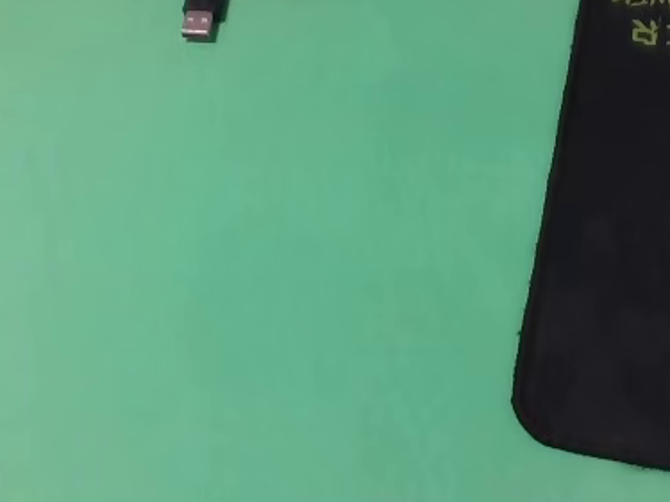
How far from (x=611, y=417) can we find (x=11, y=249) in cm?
22.9

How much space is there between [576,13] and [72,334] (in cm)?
24.6

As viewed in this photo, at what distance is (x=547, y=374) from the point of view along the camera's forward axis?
371mm

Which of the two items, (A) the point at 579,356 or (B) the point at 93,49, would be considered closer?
(A) the point at 579,356

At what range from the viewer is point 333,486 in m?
0.359

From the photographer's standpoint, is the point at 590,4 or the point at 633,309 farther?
the point at 590,4

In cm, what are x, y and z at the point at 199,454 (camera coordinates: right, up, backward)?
(-4.6, -6.9, -36.8)

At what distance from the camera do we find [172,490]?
1.190 feet

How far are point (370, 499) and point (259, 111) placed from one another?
0.169 metres

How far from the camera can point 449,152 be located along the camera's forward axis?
16.78 inches

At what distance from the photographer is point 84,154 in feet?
1.438

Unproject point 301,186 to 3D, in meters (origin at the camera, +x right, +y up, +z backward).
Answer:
(-0.013, 0.025, -0.422)

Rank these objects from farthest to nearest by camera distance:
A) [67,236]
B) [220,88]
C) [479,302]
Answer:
[220,88], [67,236], [479,302]

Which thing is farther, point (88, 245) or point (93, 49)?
point (93, 49)

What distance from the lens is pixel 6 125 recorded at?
1.473 feet

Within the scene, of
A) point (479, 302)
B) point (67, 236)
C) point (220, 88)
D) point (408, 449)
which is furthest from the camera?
point (220, 88)

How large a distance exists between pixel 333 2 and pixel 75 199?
0.141m

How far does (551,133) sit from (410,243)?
3.01 inches

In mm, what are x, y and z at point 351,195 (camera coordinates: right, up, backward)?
(6, 21, -418)

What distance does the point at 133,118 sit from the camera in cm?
44.6

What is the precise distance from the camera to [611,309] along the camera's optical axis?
1.251ft

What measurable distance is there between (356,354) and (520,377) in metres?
0.058

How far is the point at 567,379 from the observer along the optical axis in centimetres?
36.9
